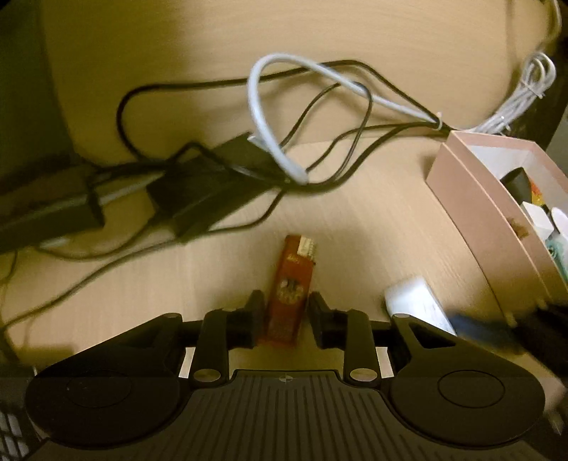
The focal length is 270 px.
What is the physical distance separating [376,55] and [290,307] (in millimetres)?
238

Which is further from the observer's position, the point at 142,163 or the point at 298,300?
the point at 142,163

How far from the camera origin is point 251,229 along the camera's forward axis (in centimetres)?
20.3

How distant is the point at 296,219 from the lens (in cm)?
21.0

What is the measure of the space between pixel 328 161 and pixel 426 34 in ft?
0.601

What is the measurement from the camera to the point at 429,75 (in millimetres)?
230

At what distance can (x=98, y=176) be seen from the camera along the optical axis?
21.2 cm

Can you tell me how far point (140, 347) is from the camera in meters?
0.069

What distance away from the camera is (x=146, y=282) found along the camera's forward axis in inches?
6.75

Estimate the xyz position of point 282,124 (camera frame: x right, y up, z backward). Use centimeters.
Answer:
(-0.3, 10.6, -24.7)

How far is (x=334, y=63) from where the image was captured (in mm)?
203

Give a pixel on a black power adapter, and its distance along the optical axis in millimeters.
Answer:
(202,192), 186 millimeters

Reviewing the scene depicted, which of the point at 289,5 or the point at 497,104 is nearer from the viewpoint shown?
the point at 289,5

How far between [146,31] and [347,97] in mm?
198

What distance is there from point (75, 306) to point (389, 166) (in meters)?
0.318

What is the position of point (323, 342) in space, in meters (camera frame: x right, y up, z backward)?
(0.014, -0.041, -0.093)

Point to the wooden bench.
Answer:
(142, 284)

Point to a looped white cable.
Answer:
[260, 118]

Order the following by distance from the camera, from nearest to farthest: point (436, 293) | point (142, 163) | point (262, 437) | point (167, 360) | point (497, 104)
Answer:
point (262, 437) < point (167, 360) < point (436, 293) < point (142, 163) < point (497, 104)

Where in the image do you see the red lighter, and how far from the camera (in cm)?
[289, 287], 16.3 cm

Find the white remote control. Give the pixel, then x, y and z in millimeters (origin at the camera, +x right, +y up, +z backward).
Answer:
(419, 305), at (82, -45, -145)

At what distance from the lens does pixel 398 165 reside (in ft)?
0.857
